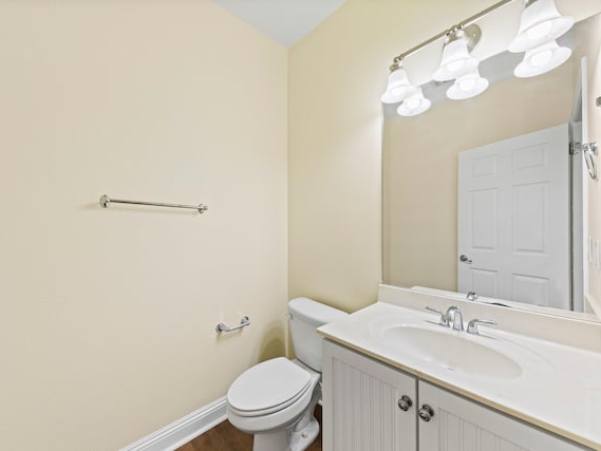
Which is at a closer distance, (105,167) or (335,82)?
(105,167)

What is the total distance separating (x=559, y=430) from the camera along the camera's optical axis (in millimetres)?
541

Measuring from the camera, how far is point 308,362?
4.85 feet

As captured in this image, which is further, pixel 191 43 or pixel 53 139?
pixel 191 43

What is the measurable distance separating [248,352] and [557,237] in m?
1.65

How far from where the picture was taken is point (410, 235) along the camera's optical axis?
1.32 meters

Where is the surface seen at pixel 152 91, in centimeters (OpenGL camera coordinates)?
(-75, 68, -129)

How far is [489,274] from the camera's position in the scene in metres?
1.09

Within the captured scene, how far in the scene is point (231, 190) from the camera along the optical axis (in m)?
1.60

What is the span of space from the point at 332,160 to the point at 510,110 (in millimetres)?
859

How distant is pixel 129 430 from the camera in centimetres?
122

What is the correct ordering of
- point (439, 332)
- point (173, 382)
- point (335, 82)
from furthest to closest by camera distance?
point (335, 82) > point (173, 382) > point (439, 332)

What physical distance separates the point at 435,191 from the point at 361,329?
0.72 meters

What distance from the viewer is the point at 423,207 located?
4.20ft

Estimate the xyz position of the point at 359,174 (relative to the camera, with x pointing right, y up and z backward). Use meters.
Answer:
(0.33, 0.29, -1.49)

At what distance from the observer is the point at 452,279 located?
1.19 m

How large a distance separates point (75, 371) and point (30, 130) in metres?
1.00

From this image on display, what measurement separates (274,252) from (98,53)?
1.40m

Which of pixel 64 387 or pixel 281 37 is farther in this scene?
pixel 281 37

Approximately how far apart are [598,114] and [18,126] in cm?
201

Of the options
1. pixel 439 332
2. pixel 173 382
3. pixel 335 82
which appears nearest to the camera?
pixel 439 332

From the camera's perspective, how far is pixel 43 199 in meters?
1.00

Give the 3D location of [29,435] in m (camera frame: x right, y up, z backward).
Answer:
(-1.06, -0.82, -0.98)
